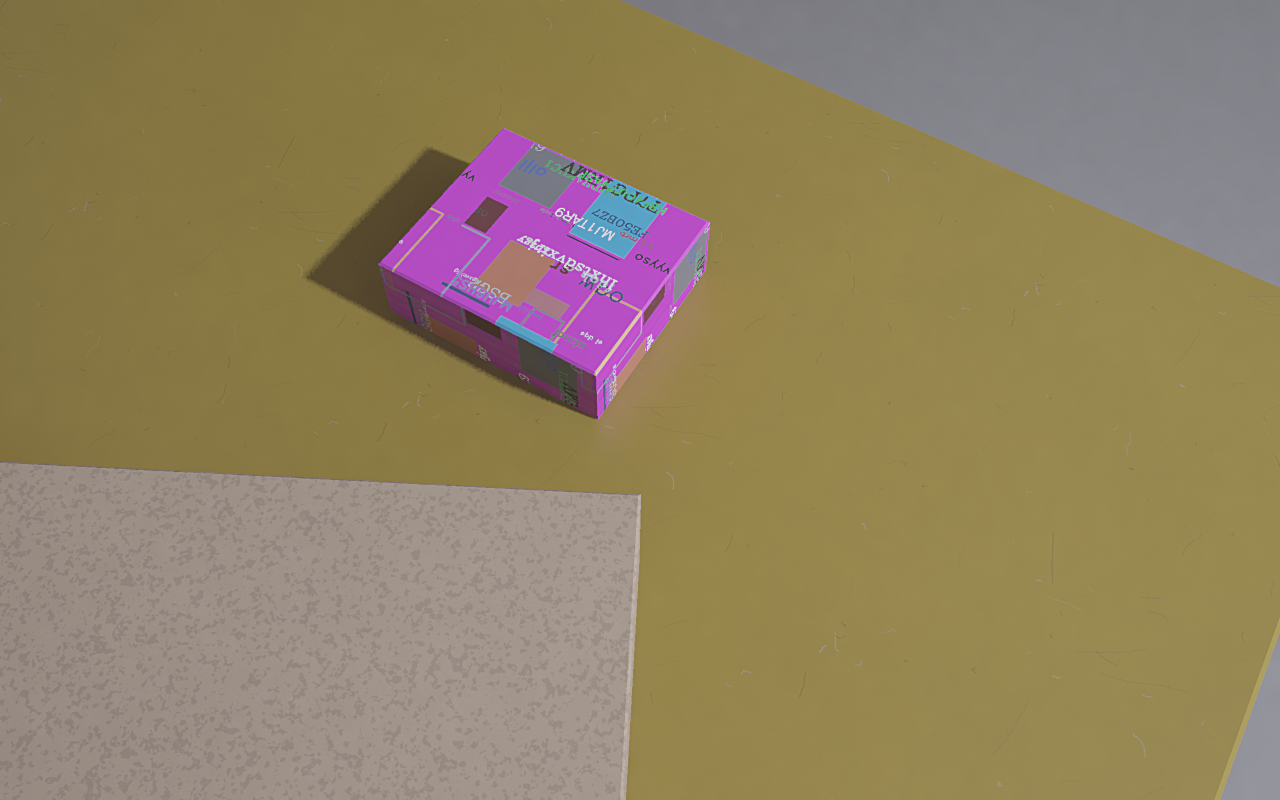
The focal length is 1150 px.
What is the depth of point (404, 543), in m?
0.31
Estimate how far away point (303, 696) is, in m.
0.29
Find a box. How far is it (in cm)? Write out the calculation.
Position in the image: (547, 270)
Endpoints: (433, 205), (664, 326)
Apparent span = √((664 - 433)² + (326 - 205)²) = 261 px
Physical span ≈ 9.0 cm
Distance from the camera = focal length · physical span / apparent span = 1150 · 9.0 / 261 = 39.7 cm
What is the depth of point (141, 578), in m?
0.31
